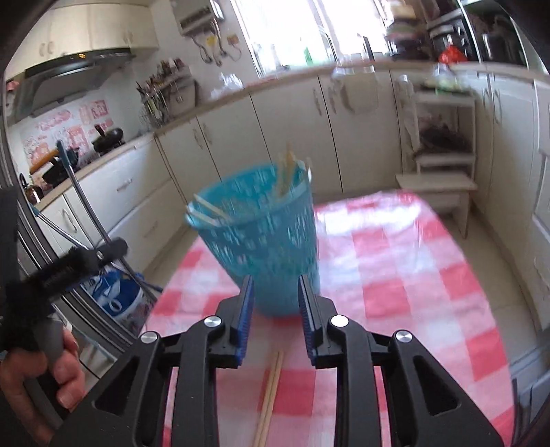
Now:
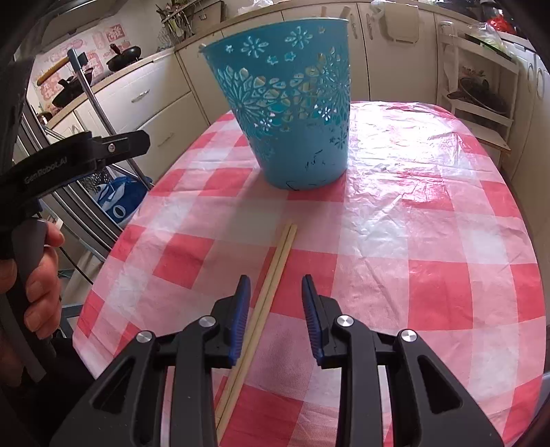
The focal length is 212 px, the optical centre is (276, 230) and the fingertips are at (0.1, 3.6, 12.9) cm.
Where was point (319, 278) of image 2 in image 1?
[305, 388]
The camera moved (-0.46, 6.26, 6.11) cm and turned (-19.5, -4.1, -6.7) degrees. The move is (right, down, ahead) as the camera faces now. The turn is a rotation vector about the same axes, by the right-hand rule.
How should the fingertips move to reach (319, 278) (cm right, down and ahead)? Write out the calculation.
In image 1: (305, 388)
Lens distortion: too large to triangulate
Estimated depth ≈ 15.0 cm
Right of the camera = (x - centre x) * depth / focal length = (319 - 276) * 15.0 / 212 = 3.0 cm
Down from the camera = (y - centre y) * depth / focal length = (278 - 230) * 15.0 / 212 = 3.4 cm
Offset = (right, down, depth) - fingertips = (3.0, 3.4, 15.0) - (0.1, 3.6, 12.9) = (2.9, -0.2, 2.1) cm
Between the fingers? no
